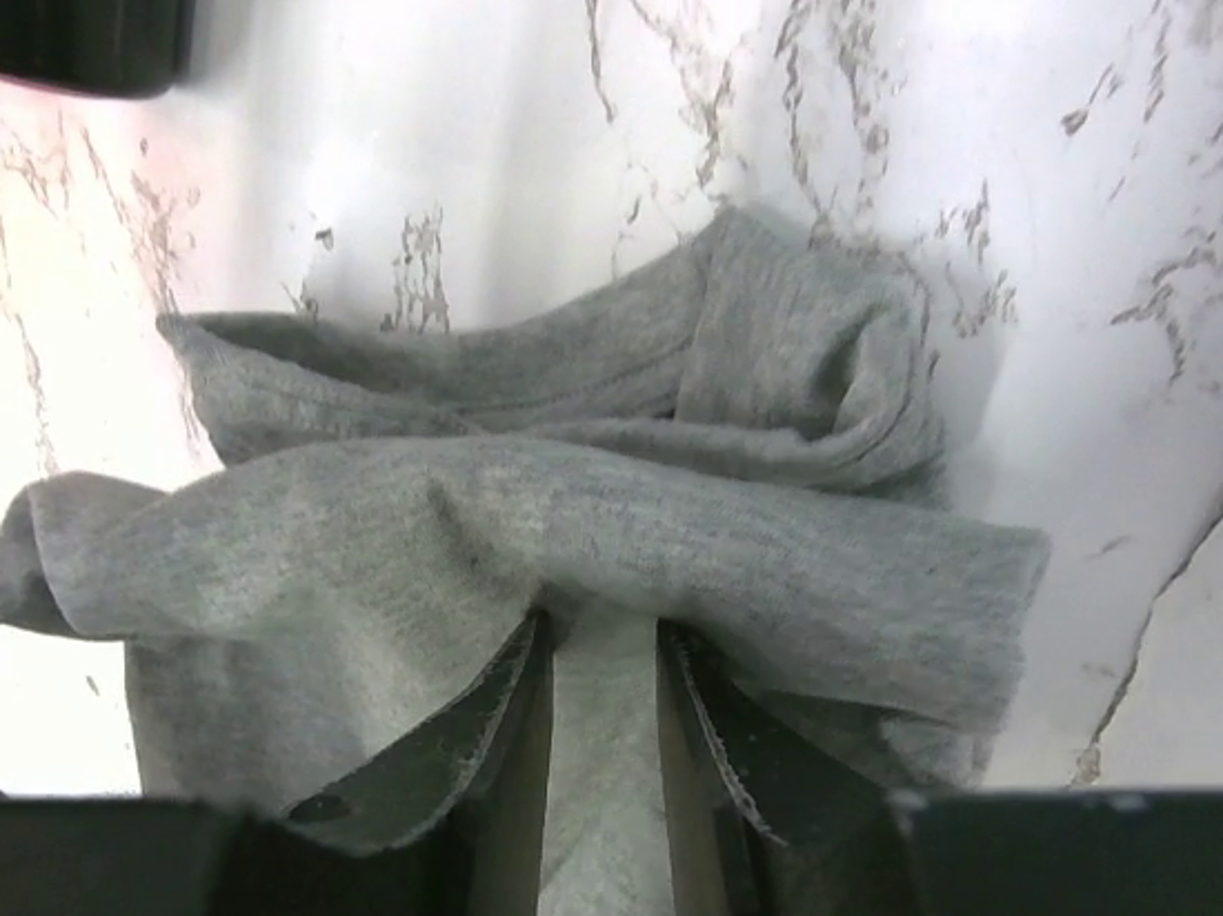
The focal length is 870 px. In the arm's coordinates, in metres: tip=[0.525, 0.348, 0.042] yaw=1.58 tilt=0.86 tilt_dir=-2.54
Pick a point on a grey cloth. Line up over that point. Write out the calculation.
Grey cloth: pixel (690, 445)
Going straight down, the gripper lands at: (616, 635)
Offset right in the image ≈ 0.012 m
Offset up in the image ≈ 0.033 m
Image right, in the arm's axes = (cos(yaw), sin(yaw)) = (cos(1.58), sin(1.58)) = (-0.009, 1.000)
Image up, in the arm's axes = (-sin(yaw), cos(yaw)) = (-1.000, -0.009)
Move = offset right * image right + offset up * image up = 0.012 * (-0.009, 1.000) + 0.033 * (-1.000, -0.009) = (-0.033, 0.012) m
Goal = tip + move = (0.525, 0.348) + (-0.033, 0.012) = (0.492, 0.360) m
Length of the move = sqrt((-0.033)^2 + 0.012^2) = 0.035 m
Already lined up (within 0.02 m)? 0.035 >= 0.02, so no
